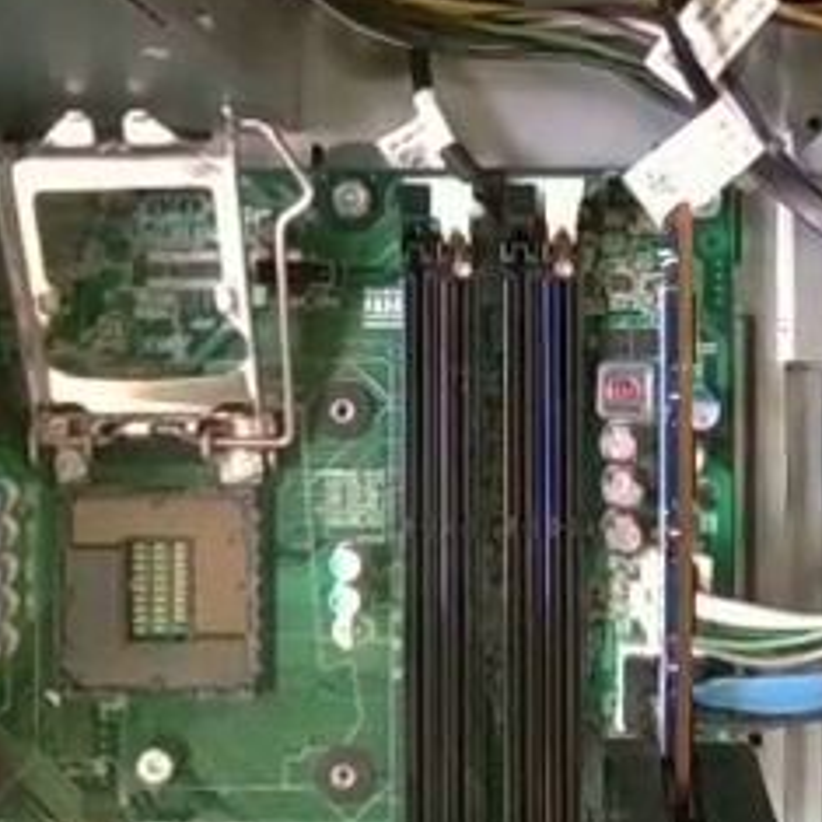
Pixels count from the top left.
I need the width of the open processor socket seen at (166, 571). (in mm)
39 millimeters

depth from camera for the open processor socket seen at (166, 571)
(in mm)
282 millimeters

